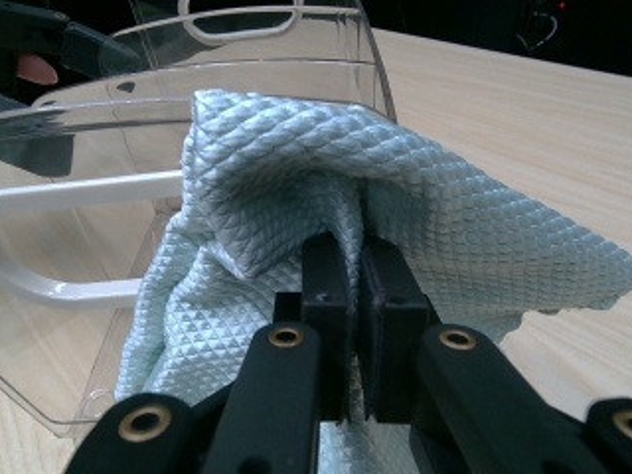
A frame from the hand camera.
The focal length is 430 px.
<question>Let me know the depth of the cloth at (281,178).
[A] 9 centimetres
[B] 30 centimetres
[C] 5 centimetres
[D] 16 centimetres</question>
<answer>A</answer>
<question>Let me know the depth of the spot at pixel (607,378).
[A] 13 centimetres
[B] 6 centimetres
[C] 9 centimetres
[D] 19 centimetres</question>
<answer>D</answer>
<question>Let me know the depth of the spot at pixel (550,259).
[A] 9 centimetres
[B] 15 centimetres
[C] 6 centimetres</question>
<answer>A</answer>
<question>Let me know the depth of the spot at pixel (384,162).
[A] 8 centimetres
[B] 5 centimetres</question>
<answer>A</answer>
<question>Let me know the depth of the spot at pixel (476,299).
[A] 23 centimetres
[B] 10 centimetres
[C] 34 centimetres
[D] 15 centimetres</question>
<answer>B</answer>
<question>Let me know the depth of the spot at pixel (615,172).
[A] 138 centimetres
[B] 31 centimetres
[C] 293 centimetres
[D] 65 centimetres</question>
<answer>B</answer>
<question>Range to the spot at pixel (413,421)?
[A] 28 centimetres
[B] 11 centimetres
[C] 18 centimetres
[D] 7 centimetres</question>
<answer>D</answer>
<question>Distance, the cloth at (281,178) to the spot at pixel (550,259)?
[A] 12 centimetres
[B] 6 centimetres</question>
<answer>B</answer>
